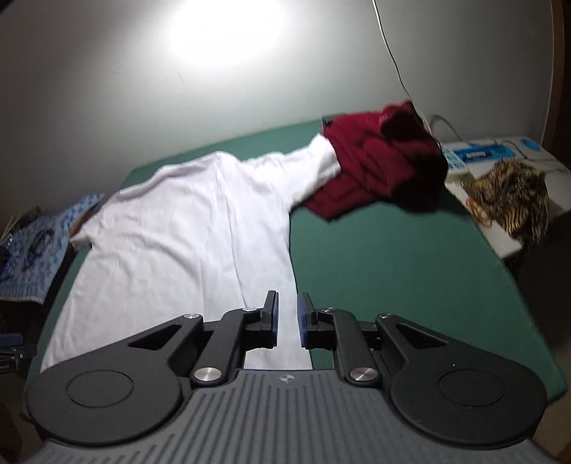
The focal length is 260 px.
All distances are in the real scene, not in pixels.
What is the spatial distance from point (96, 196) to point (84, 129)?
23.7cm

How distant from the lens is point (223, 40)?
1.813 ft

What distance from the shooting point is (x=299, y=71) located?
638mm

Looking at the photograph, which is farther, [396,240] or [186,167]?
[186,167]

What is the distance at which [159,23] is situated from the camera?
1.578 feet

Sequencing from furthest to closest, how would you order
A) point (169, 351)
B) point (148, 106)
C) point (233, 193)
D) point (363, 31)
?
point (148, 106) → point (363, 31) → point (233, 193) → point (169, 351)

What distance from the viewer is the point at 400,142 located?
0.360 m

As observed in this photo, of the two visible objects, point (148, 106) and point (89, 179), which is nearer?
point (148, 106)

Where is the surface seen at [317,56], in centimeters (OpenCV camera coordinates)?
(7.9, -48.2, 60.8)

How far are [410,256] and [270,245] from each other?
19.0 centimetres

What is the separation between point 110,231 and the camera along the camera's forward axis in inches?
19.43

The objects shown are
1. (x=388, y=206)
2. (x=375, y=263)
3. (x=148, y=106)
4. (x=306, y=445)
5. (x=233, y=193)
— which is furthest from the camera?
(x=148, y=106)

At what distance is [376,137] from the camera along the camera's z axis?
409 mm

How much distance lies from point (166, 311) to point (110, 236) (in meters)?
0.285

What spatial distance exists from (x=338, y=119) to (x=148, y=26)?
57.9 cm

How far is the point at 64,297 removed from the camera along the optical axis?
15.09 inches

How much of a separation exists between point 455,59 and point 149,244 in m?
0.990

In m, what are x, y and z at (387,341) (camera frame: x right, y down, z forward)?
(0.032, 0.035, 0.077)

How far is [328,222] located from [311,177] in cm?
8.9

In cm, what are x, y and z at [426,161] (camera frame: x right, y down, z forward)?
(20.2, -10.5, 34.4)

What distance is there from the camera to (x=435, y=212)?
371 millimetres

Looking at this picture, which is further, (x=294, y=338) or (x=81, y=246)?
(x=81, y=246)

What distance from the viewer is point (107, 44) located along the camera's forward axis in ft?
1.570
